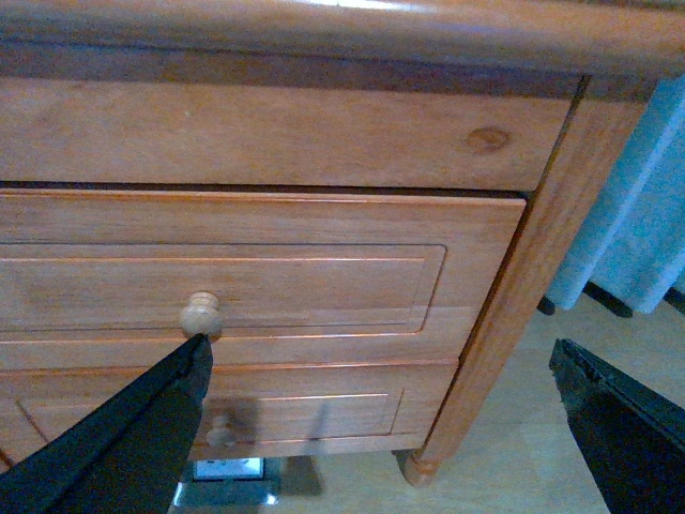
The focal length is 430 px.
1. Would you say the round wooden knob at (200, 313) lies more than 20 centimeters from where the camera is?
yes
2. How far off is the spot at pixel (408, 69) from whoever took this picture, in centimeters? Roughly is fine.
approximately 19 centimeters
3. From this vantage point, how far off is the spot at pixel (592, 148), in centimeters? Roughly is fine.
approximately 22 centimeters
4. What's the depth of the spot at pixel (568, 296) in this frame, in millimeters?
approximately 737 millimeters
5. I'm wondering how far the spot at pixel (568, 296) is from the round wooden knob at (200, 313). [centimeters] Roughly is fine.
approximately 68 centimeters
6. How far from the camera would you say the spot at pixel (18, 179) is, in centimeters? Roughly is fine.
approximately 20 centimeters
